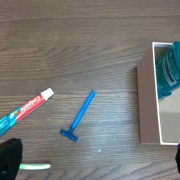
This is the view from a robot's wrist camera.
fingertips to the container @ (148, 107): 23.7 centimeters
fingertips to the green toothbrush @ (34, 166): 27.8 centimeters
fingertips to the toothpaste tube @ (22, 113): 29.0 centimeters
